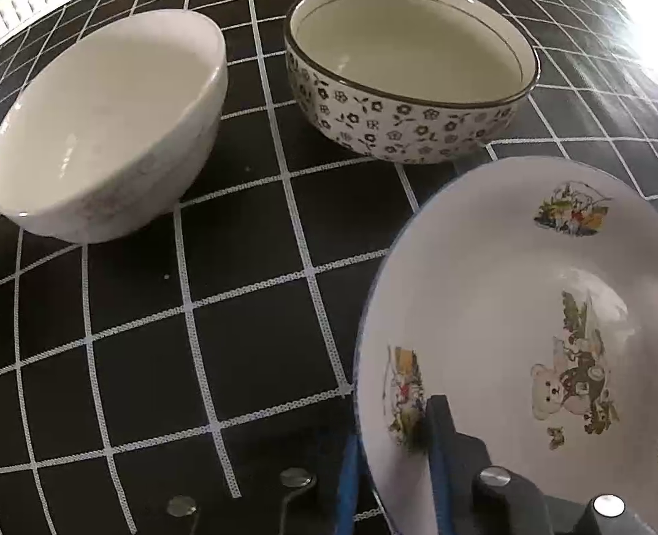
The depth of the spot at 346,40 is 16 centimeters.
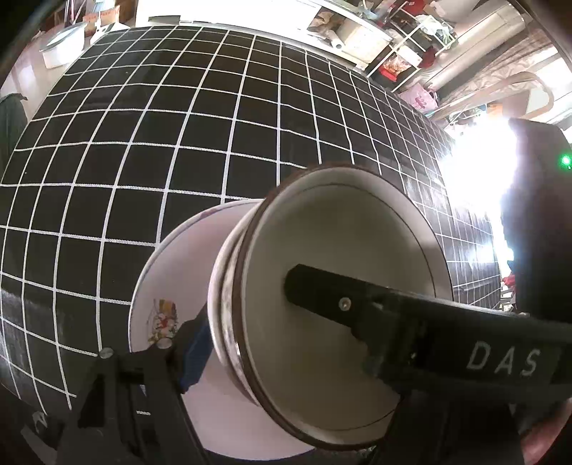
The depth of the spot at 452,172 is 39 centimeters.
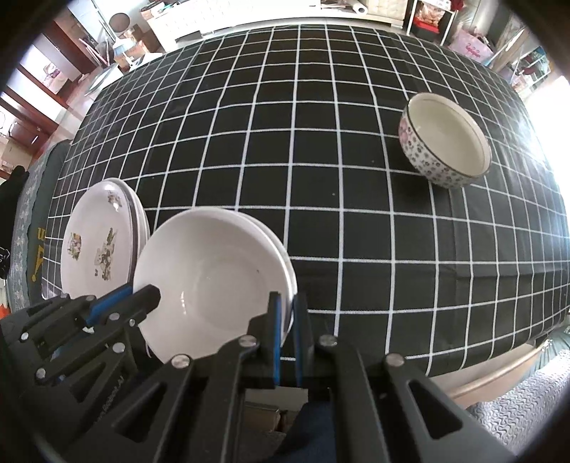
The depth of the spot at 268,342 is 8 centimeters.
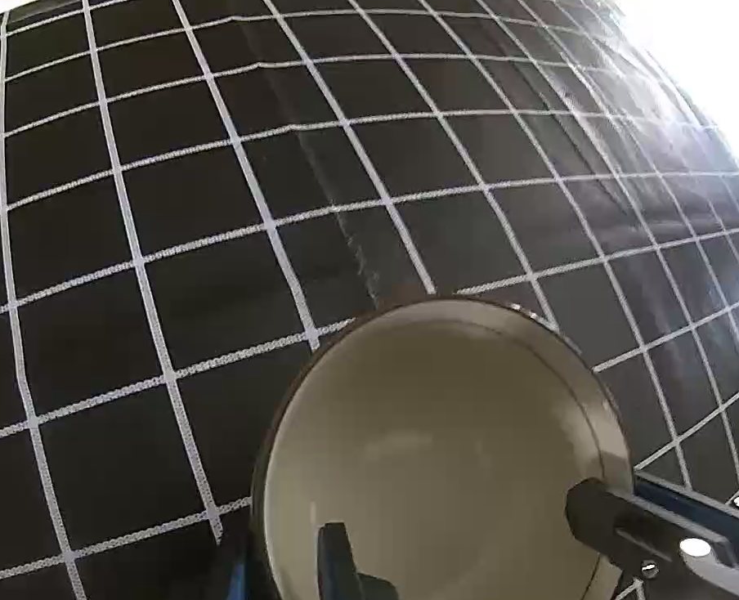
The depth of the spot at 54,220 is 17 centimeters.
